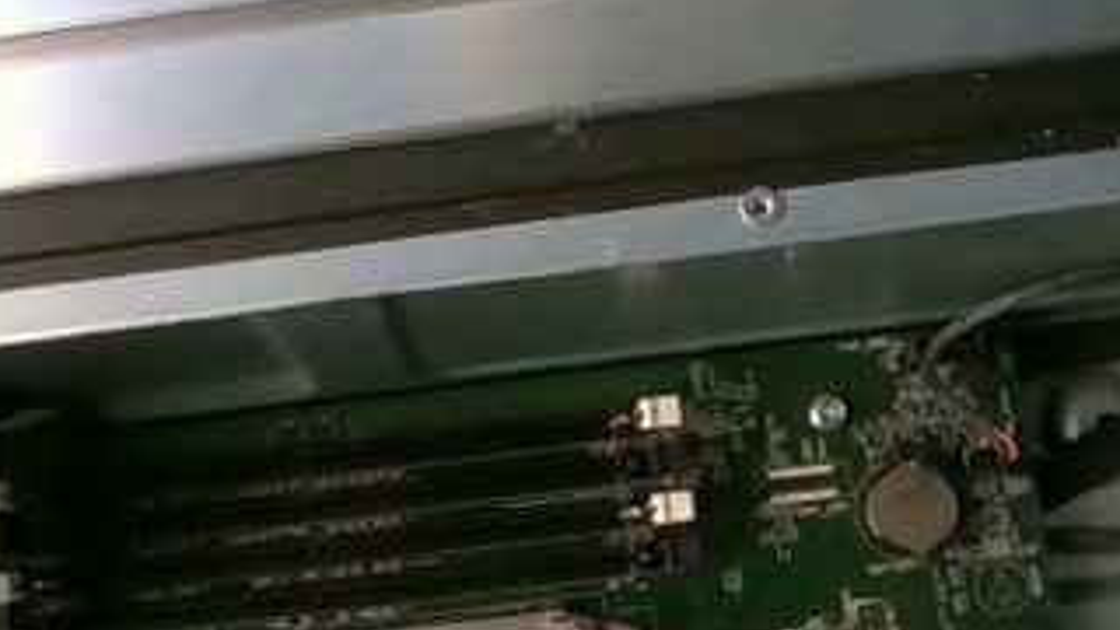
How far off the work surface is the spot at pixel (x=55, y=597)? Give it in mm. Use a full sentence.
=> Measured up from the work surface, the spot at pixel (x=55, y=597) is at 16 millimeters.
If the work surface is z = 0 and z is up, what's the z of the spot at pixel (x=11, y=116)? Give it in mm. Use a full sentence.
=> Relative to the work surface, the height of the spot at pixel (x=11, y=116) is 0 millimeters.
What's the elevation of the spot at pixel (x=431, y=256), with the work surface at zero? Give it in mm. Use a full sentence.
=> The spot at pixel (x=431, y=256) is 160 millimeters above the work surface.
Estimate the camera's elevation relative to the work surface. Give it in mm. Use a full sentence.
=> The camera is 326 millimeters above the work surface.
